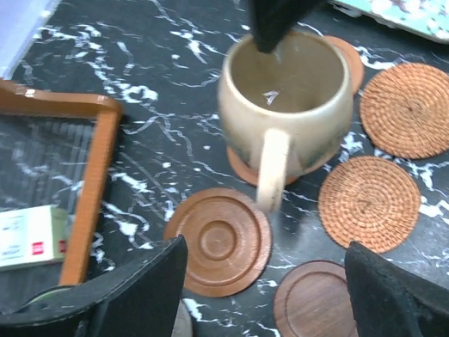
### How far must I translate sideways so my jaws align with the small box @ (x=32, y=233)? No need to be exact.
Left by 0.23 meters

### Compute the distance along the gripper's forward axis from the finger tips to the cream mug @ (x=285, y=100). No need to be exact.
0.17 meters

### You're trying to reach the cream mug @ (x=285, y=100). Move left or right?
Right

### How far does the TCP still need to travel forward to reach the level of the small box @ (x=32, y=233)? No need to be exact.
0.11 meters

